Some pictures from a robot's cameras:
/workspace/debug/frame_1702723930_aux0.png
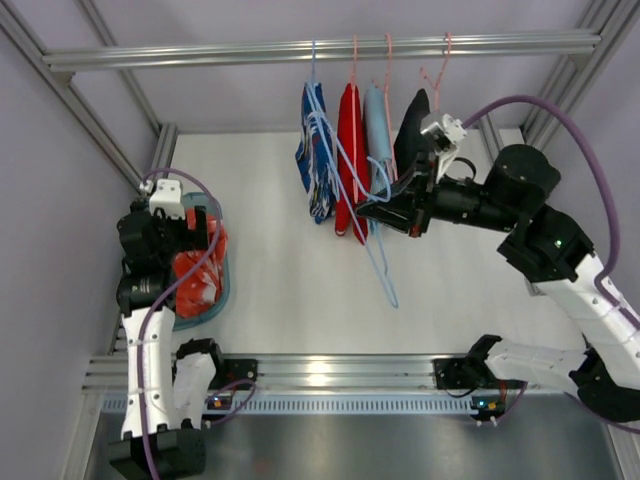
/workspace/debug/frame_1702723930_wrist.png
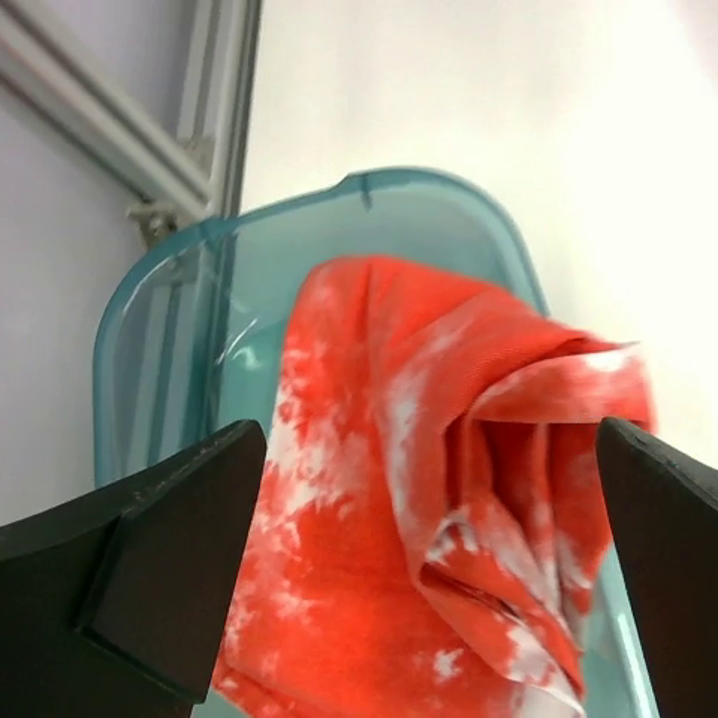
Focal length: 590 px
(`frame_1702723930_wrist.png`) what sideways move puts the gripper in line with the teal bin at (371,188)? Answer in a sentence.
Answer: The side-to-side move that centers the gripper on the teal bin at (371,188) is 33 millimeters to the left.
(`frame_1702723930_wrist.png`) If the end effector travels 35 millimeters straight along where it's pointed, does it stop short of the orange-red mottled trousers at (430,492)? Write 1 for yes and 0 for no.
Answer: 0
